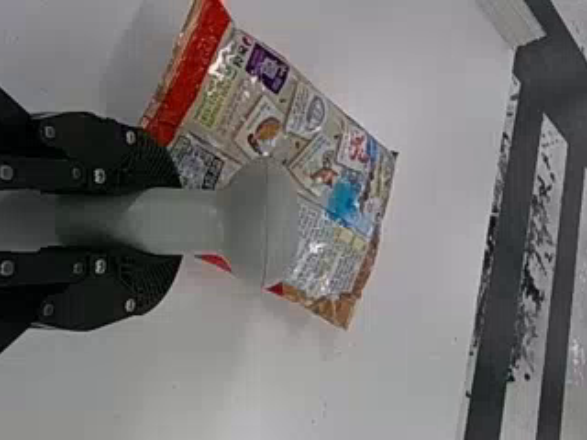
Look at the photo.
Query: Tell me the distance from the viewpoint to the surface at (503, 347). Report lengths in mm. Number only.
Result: 1998
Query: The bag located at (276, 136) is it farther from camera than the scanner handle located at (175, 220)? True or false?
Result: true
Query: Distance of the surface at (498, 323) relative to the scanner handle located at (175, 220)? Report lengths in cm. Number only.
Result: 215.3
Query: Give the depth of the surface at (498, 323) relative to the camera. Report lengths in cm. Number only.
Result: 197.8
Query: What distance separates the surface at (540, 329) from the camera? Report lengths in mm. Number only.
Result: 2253
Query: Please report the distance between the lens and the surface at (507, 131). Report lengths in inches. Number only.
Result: 84.4
